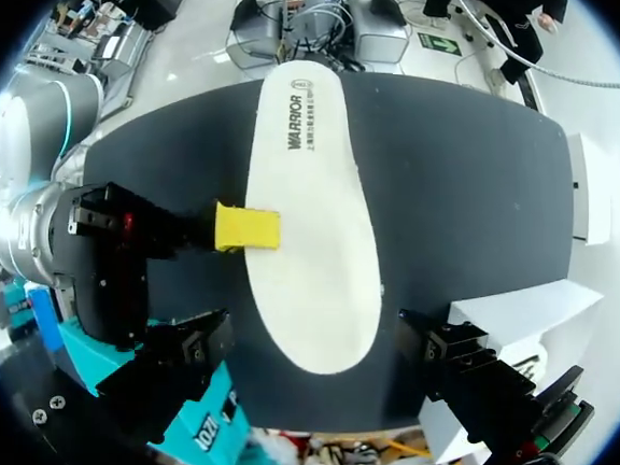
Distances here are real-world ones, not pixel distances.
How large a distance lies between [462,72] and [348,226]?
1.51 meters

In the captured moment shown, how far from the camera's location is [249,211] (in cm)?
12.4

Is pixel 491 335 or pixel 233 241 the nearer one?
pixel 233 241

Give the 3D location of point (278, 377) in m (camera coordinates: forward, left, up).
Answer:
(0.341, 0.057, -0.255)

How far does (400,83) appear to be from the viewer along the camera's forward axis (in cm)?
27.0

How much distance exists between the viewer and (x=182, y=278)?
0.34 metres

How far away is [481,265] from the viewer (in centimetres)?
28.7

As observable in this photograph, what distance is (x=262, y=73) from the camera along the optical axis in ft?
2.96

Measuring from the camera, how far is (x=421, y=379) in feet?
0.23

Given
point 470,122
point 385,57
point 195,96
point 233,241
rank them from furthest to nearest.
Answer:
point 385,57, point 195,96, point 470,122, point 233,241

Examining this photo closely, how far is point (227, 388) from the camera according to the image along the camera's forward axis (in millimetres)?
331

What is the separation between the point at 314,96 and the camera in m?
0.15

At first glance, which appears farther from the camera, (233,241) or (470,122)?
(470,122)

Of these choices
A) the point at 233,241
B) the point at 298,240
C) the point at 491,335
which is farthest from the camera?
the point at 491,335

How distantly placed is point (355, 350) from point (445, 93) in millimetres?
375

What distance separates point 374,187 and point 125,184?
451 millimetres

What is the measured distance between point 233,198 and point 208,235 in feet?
0.69

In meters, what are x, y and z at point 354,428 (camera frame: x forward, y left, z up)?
(0.344, -0.094, -0.420)

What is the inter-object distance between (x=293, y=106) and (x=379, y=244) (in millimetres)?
215

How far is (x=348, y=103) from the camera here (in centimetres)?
28.2

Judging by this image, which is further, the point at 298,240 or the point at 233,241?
the point at 298,240

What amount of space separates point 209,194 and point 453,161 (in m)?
0.37

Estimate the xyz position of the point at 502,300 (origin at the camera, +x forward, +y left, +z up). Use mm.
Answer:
(262, -316, -111)
